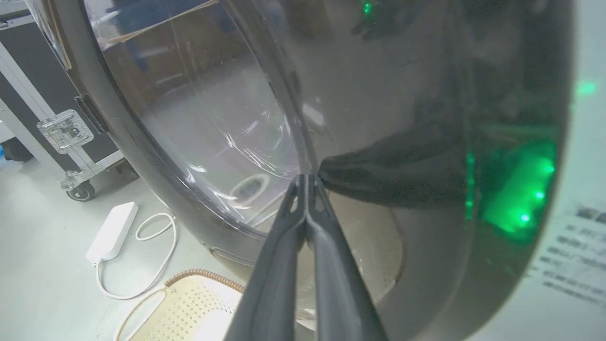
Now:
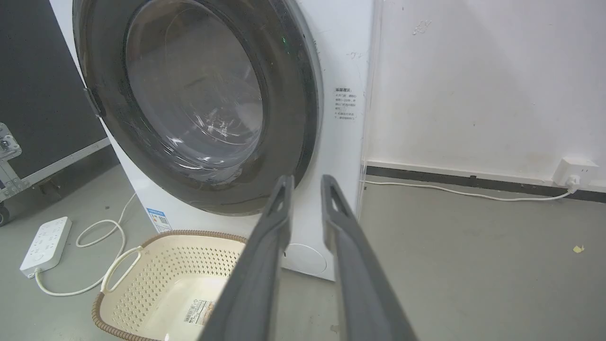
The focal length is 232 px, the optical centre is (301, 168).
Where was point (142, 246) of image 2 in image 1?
[167, 285]
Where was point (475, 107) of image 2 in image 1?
out of view
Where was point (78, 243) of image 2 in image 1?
[138, 235]
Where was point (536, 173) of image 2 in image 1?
out of view
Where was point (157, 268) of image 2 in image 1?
[188, 304]
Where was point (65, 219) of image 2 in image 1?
[132, 204]
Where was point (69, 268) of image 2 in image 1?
[124, 263]
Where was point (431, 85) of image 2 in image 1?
out of view
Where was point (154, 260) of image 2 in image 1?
[183, 297]
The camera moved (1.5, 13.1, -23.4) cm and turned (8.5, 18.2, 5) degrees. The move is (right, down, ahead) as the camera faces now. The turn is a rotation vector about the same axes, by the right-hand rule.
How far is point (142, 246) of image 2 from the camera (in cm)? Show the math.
Match in image 1: (167, 285)
Lens distortion: small
With the camera's turn undone = (167, 285) rotated by (-8.5, -18.2, -5) degrees = (33, 401)
Shift in y = 401 - 246 = 155 px
Pixels from centre = 401 - 168 = 233 px
Depth = (focal length · move down - pixels from centre · move ahead) / shift = (232 · 13.1 - 233 · (-23.4)) / 155 = (3039.2 - (-5452.2)) / 155 = 8491.4 / 155 = 54.8 cm
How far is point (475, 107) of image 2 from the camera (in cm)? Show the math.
Match in image 1: out of view, so can't triangulate
Depth by eye ≈ 74.8 cm
